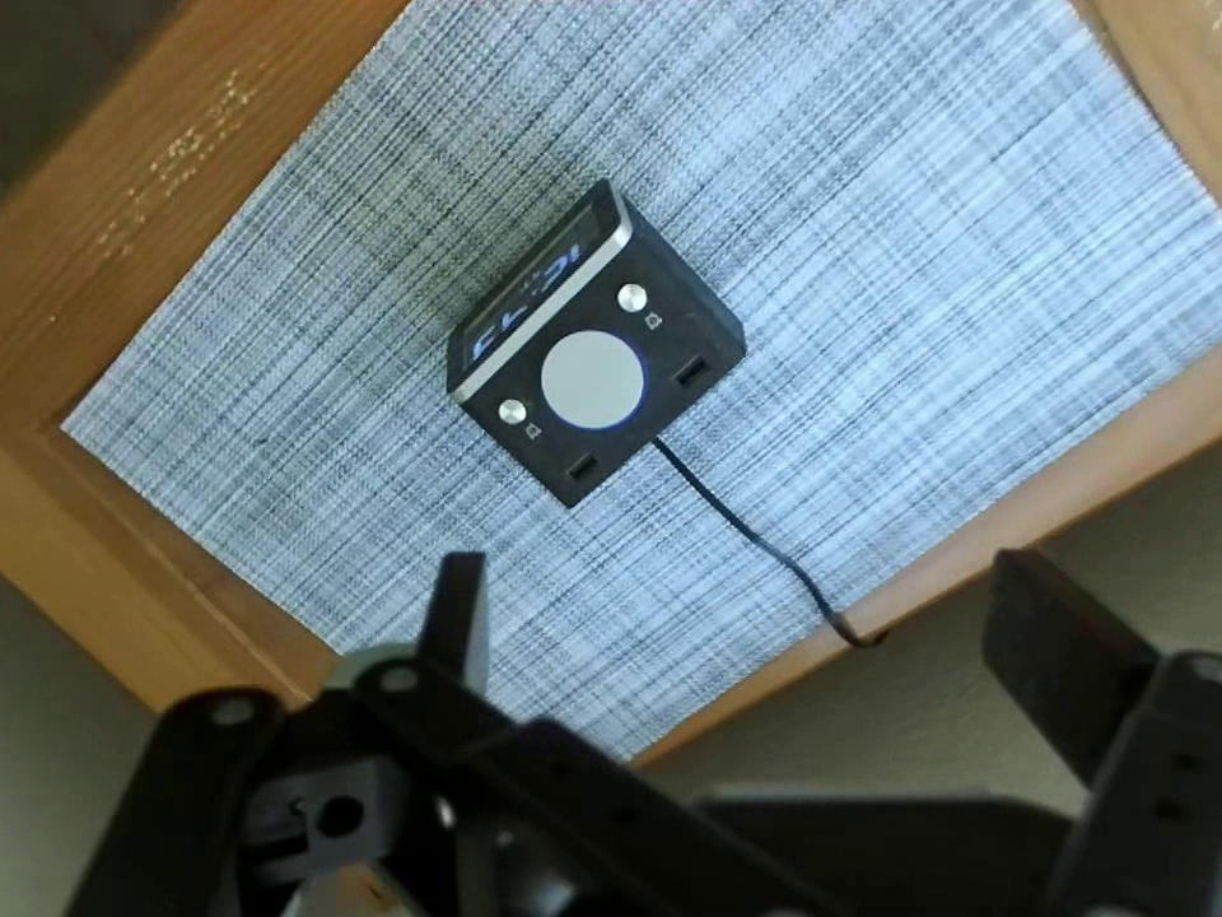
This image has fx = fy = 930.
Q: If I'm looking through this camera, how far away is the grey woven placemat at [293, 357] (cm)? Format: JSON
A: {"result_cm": 43.0}
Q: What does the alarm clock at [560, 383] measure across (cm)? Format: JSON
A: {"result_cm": 10.0}
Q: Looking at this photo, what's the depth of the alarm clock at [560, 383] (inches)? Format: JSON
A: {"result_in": 14.0}
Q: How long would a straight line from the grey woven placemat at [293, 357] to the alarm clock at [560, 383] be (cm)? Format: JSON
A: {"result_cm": 14.5}
